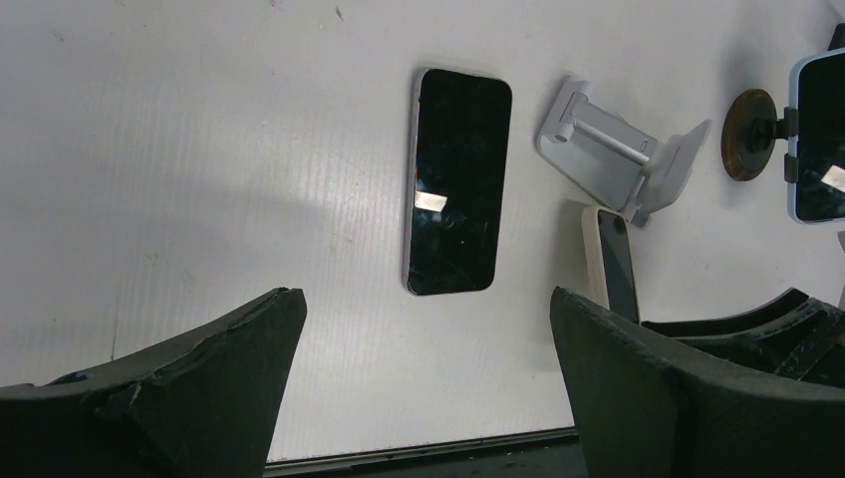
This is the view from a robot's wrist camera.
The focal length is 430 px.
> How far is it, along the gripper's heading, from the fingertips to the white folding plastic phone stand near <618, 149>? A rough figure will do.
0.20 m from the fingertips.
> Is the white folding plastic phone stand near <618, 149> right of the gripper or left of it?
I'm going with right.
